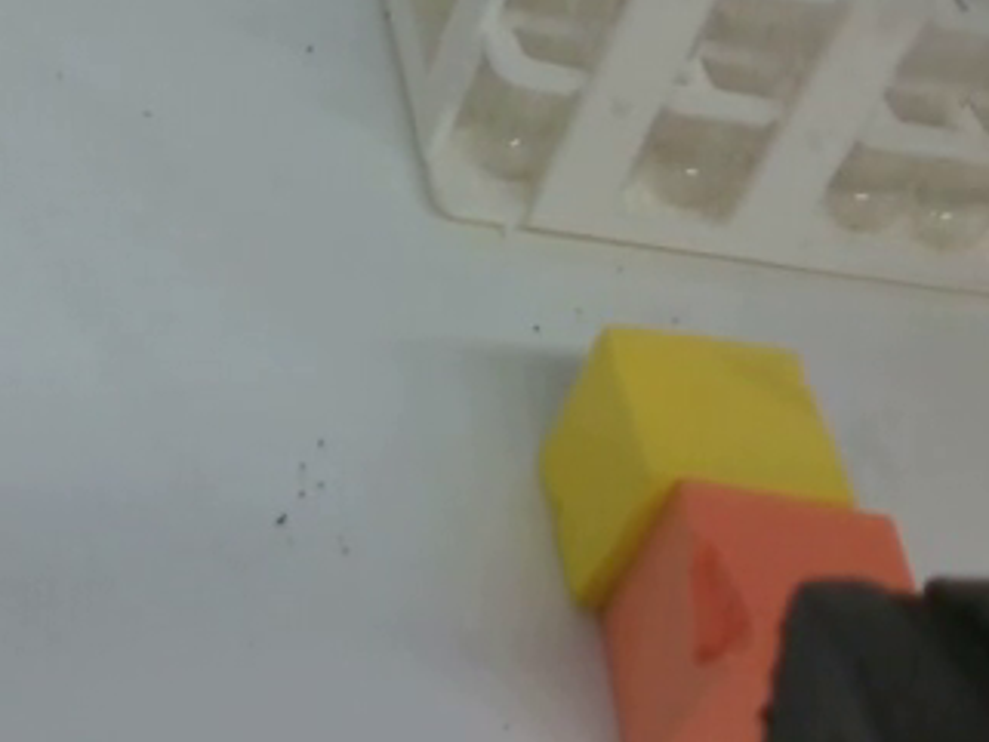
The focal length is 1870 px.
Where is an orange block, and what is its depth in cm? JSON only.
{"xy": [694, 608], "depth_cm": 29.0}
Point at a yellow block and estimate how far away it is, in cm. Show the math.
Location: (667, 407)
Endpoints: (547, 490), (804, 386)
Apparent size = √((804 - 547)² + (490 - 386)²) = 277 px
Real size ≈ 4.8 cm
Distance from the camera = focal length × real size / apparent size = 1870 × 4.8 / 277 = 32.4 cm
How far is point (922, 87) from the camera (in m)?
0.410
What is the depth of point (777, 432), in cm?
31.6
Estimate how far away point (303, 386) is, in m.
0.358
